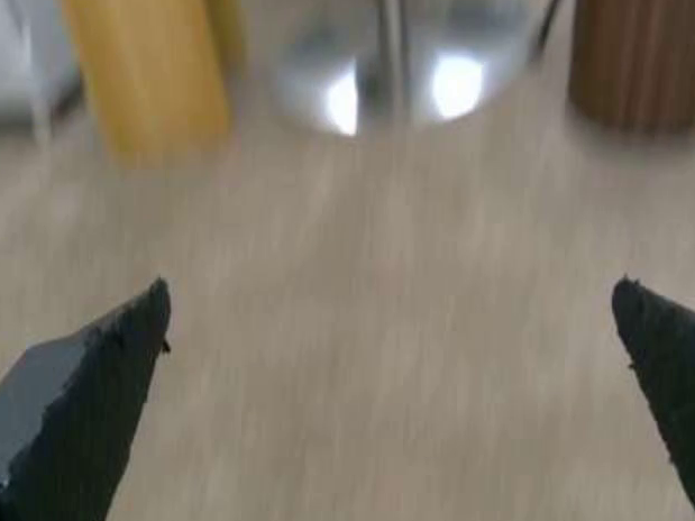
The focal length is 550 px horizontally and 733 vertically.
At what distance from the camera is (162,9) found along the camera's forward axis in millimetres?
925

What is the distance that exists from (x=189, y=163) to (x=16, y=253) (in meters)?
0.303

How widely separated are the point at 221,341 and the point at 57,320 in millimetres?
256

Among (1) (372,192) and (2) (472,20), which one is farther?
(2) (472,20)

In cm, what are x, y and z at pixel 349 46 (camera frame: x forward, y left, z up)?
(121.8, -0.6, 35.3)

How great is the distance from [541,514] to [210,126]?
777 millimetres

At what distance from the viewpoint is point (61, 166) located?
1067 millimetres

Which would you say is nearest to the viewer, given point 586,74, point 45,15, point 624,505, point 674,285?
point 624,505

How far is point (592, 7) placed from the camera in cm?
79.6

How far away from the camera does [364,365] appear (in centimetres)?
61.7

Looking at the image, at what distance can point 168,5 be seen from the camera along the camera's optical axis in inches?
36.31

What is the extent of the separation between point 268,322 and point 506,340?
290mm

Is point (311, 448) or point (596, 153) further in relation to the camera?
point (596, 153)

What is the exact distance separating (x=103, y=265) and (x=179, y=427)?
0.318 metres

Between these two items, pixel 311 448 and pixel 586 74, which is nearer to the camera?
pixel 311 448

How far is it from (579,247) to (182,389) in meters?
0.514

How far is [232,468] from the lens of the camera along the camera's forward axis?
21.59 inches

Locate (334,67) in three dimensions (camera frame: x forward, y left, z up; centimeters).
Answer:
(115.5, 2.7, 30.2)

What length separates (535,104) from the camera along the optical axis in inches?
38.03

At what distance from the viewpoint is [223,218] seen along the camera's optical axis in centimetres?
86.4

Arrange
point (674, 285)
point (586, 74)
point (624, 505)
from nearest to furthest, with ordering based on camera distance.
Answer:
point (624, 505) < point (674, 285) < point (586, 74)

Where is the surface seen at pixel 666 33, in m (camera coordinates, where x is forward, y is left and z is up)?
(0.737, -0.431, 0.230)

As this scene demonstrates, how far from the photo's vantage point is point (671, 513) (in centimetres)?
45.1
